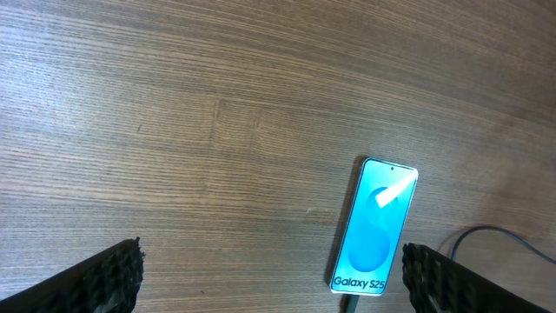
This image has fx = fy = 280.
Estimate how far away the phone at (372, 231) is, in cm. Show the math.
Real size ≈ 14.6 cm
Endpoints: (356, 293), (392, 163)
Apparent size = √((392 − 356)² + (293 − 163)²) = 135 px
Depth = focal length × real size / apparent size = 280 × 14.6 / 135 = 30.3 cm
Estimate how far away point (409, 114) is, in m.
0.30
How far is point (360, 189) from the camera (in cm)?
28.9
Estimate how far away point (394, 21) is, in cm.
28.4
